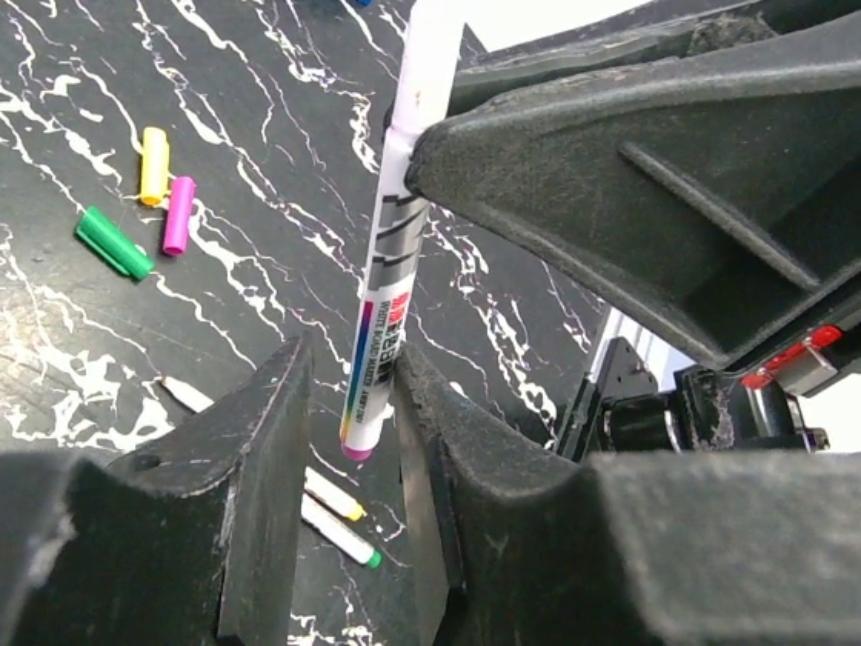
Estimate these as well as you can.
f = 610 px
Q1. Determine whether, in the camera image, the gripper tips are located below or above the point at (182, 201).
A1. The gripper tips appear below the point at (182, 201) in the camera image.

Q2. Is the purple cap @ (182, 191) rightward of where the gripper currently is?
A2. no

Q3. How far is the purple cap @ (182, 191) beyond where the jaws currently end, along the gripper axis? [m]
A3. That'd be 0.160 metres.

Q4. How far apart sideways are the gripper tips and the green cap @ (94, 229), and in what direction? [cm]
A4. For the green cap @ (94, 229): 12.5 centimetres left.

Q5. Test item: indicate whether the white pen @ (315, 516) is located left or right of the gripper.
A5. I'd say left.

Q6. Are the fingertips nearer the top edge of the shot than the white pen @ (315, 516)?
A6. Yes.

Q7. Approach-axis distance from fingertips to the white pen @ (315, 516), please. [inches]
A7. About 1.0 inches, forward only.

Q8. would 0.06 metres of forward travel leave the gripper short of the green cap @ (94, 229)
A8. yes

